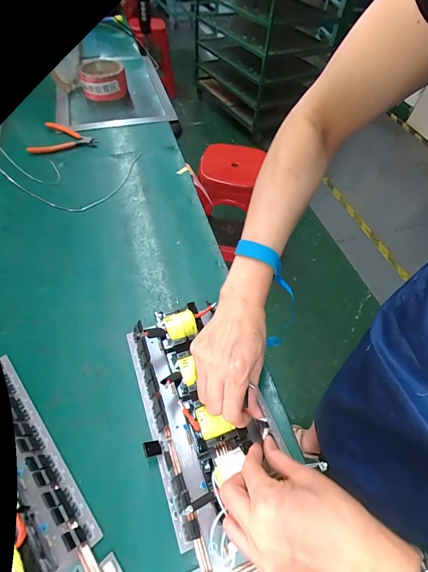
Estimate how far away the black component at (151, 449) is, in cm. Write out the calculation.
Edge pixels: (143, 450), (161, 447)
Real size ≈ 2.0 cm
Apparent size = √((161 − 143)² + (450 − 447)²) = 18 px
Focal length ≈ 310 px
Depth = focal length × real size / apparent size = 310 × 2.0 / 18 = 34.4 cm
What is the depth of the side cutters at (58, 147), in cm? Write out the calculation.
Edge pixels: (26, 151), (94, 139)
Real size ≈ 15.4 cm
Apparent size = √((94 − 26)² + (151 − 139)²) = 69 px
Depth = focal length × real size / apparent size = 310 × 15.4 / 69 = 69.2 cm
